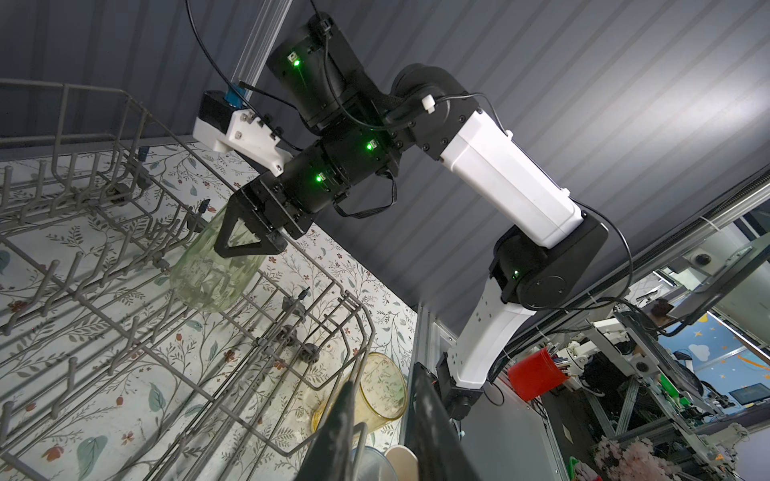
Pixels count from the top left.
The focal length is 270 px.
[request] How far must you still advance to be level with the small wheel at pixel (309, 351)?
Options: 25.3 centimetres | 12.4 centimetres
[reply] 25.3 centimetres
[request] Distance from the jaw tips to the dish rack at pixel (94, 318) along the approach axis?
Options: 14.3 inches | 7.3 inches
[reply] 7.3 inches
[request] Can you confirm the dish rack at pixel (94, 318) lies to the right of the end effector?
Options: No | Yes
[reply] No
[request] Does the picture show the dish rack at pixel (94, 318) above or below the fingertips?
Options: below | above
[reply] above
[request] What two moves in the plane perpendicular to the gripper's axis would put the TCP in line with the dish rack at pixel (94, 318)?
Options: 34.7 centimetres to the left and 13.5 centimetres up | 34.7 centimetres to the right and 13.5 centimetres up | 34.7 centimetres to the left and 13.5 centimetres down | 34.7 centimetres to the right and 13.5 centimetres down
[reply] 34.7 centimetres to the left and 13.5 centimetres down
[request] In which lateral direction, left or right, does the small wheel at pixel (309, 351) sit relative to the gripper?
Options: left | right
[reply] left
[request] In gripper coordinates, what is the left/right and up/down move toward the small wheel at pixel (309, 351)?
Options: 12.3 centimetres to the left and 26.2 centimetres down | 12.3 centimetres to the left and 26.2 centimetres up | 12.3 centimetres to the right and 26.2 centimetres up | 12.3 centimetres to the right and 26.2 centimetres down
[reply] 12.3 centimetres to the left and 26.2 centimetres down
